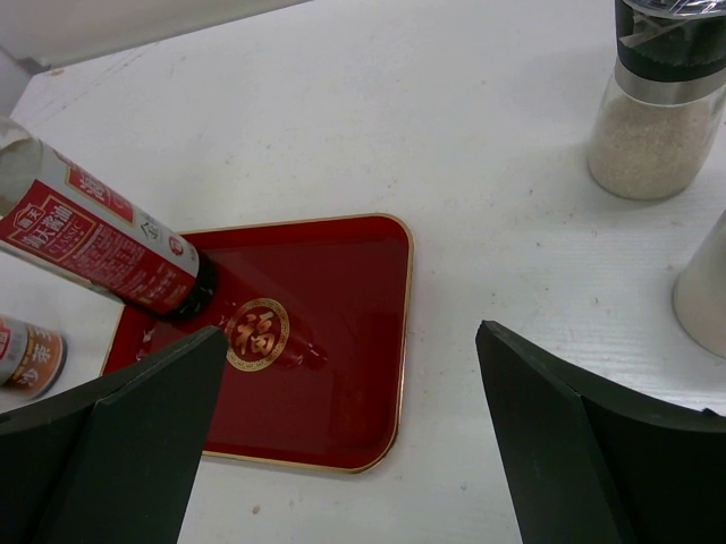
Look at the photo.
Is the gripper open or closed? The gripper is open
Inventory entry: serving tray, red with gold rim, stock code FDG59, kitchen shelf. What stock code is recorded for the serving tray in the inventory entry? FDG59
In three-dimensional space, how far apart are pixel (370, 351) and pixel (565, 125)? ~20.9 cm
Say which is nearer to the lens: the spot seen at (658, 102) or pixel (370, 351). The nearer one is the spot seen at (658, 102).
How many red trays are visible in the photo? One red tray
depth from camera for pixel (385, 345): It's 28.7 cm away.
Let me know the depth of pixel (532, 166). I'd estimate 30.7 cm.
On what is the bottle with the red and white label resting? The bottle with the red and white label is resting on the red tray.
